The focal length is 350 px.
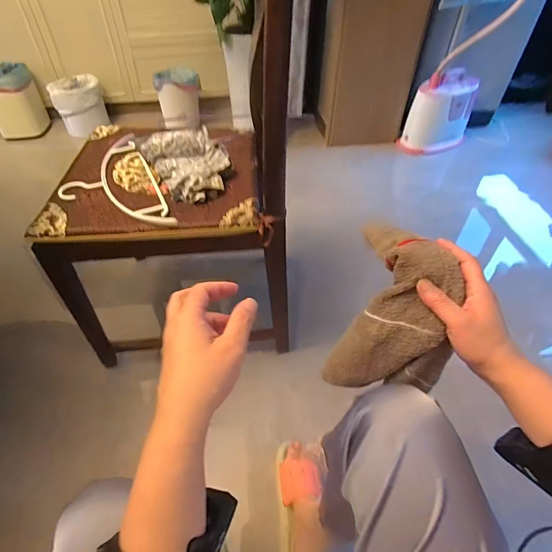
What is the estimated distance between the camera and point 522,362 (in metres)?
0.355

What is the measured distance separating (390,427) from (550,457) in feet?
0.460

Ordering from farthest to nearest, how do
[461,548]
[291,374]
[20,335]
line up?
[20,335]
[291,374]
[461,548]

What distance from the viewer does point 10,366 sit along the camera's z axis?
1115 millimetres

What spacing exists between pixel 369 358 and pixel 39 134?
7.502 ft

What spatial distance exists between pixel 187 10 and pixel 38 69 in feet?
2.900

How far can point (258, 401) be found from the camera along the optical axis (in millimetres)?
949

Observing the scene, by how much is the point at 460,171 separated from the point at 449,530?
2196 millimetres

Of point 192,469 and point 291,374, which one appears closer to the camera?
point 192,469

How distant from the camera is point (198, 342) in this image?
0.280 metres

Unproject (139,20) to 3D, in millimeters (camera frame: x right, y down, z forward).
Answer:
(-713, -1322, 1857)

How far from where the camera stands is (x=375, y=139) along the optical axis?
6.334 feet

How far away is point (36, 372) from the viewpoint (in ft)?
3.782

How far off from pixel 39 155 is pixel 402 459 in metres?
2.264

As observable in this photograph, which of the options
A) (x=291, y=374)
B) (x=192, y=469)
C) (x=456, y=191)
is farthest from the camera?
(x=456, y=191)

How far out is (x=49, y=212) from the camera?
2.176 feet

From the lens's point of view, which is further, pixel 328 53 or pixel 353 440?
pixel 328 53

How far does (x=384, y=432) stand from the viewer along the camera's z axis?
389mm

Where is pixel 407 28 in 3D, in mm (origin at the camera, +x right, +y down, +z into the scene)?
(536, -1017, 1552)

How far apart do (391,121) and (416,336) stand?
5.726 feet

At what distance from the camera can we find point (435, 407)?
0.411 meters

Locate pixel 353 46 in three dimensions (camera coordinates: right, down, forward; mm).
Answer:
(328, -980, 1595)

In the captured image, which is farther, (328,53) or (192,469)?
(328,53)
